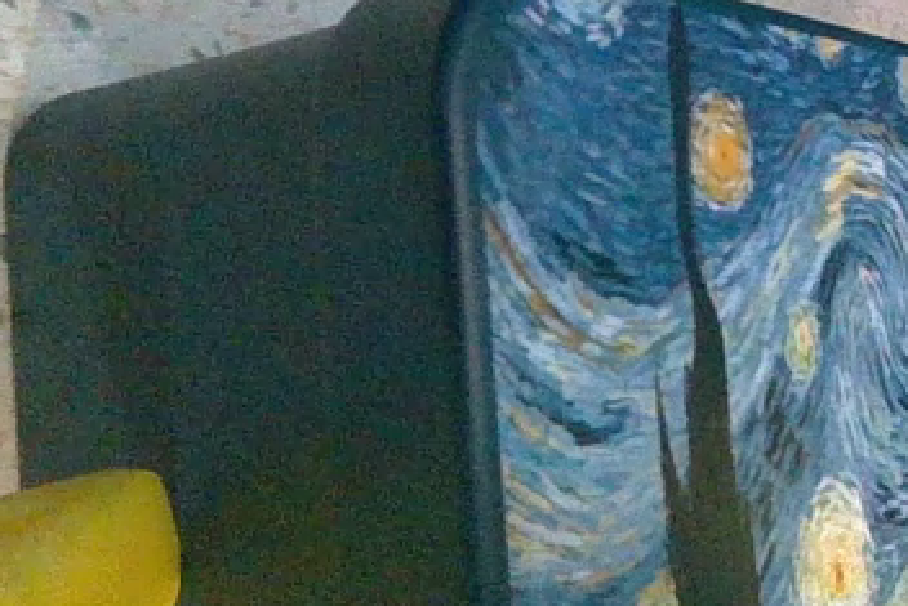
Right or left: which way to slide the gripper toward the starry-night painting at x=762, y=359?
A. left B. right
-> B.
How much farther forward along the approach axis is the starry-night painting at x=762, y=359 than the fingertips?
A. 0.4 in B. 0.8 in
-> B.
